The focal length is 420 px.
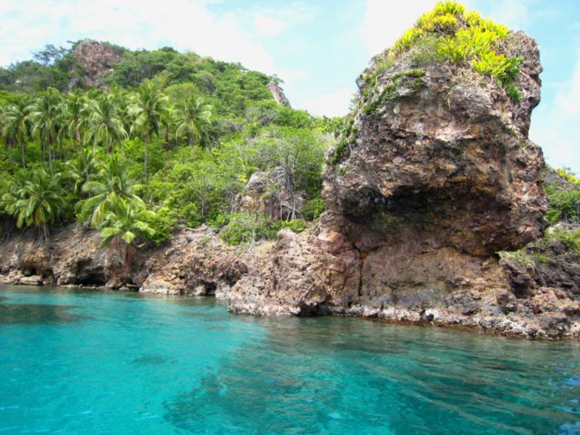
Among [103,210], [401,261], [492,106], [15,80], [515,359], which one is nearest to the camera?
[515,359]

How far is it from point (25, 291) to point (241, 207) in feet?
47.5

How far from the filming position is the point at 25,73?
207ft

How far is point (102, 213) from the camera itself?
31234 millimetres

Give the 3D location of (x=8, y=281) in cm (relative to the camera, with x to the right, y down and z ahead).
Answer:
(-2132, 486, 3169)

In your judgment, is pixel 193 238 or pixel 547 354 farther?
pixel 193 238

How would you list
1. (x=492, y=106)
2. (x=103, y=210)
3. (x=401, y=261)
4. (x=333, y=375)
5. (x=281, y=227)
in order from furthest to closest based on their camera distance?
(x=103, y=210)
(x=281, y=227)
(x=401, y=261)
(x=492, y=106)
(x=333, y=375)

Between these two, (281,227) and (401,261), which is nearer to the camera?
(401,261)

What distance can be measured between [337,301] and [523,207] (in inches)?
318

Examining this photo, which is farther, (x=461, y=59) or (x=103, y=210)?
(x=103, y=210)

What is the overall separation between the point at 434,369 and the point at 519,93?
445 inches

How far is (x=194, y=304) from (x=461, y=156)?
47.3 ft

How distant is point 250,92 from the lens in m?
53.9

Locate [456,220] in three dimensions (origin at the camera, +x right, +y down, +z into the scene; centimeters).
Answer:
(652, 10, 1641)

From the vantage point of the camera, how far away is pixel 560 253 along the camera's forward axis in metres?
19.9

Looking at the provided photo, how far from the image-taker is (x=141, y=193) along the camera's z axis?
3744 cm

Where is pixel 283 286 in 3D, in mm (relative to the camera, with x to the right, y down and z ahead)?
(-291, 2925, 17688)

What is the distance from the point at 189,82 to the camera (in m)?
57.9

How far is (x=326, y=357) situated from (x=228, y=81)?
178 ft

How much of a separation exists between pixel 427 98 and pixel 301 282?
8.54 metres

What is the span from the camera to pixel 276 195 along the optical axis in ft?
93.4

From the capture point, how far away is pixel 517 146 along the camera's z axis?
15062 mm

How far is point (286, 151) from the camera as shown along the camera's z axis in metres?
27.9
